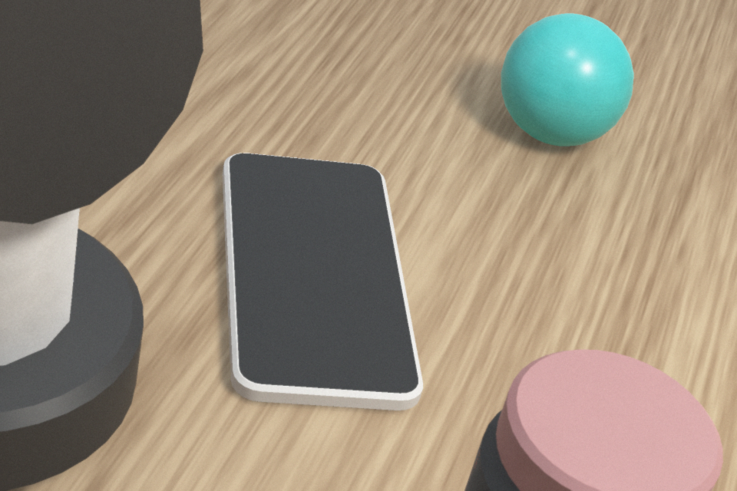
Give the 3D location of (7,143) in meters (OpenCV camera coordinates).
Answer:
(-0.094, -0.026, 0.377)

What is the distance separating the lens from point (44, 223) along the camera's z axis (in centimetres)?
42.6

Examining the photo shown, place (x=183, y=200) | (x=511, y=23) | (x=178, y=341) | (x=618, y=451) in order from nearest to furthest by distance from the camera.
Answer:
(x=618, y=451) < (x=178, y=341) < (x=183, y=200) < (x=511, y=23)

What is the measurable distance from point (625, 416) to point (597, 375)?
0.049ft

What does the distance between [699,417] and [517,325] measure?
7.91 inches

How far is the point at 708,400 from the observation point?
1.822 ft

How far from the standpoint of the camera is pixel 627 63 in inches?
25.62

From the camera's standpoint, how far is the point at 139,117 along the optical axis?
40.6cm

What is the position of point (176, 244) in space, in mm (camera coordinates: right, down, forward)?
(-75, 0, 568)

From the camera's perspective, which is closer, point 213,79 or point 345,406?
point 345,406

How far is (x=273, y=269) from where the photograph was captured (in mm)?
554

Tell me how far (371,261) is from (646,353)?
0.373 ft

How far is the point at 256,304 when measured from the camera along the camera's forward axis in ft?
1.760

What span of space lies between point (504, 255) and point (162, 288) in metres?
0.146

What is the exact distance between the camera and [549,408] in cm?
36.2

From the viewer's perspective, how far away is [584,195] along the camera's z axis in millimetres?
650

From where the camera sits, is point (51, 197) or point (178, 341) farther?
point (178, 341)

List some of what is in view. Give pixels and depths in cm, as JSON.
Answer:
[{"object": "phone", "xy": [315, 285], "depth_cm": 55.1}]
